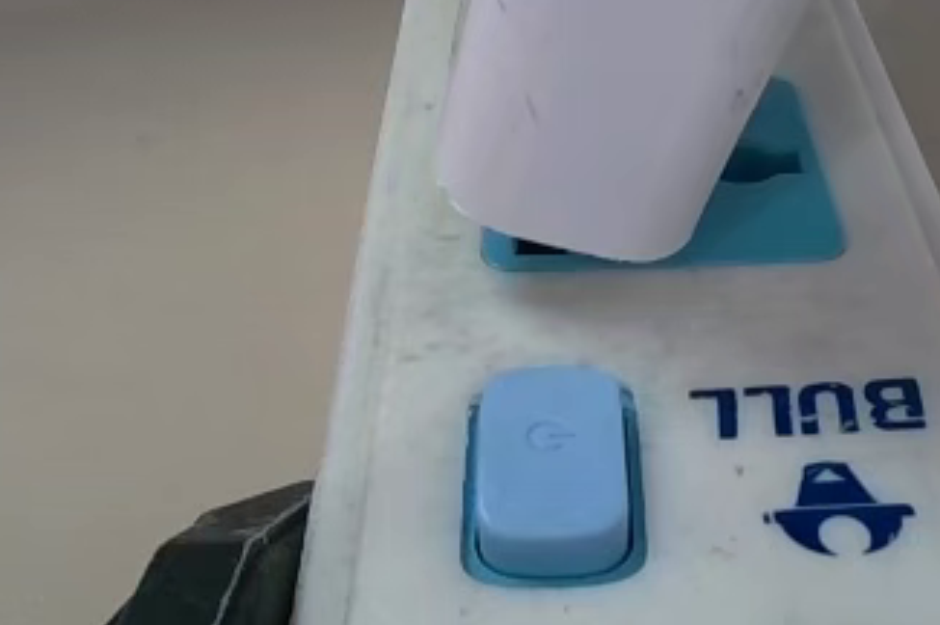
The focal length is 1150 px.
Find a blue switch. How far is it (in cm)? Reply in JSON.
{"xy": [550, 441], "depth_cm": 8.0}
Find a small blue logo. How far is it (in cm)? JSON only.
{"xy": [834, 496], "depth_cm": 8.0}
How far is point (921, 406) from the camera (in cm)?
8.6
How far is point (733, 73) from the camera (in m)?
0.081
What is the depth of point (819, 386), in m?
0.088
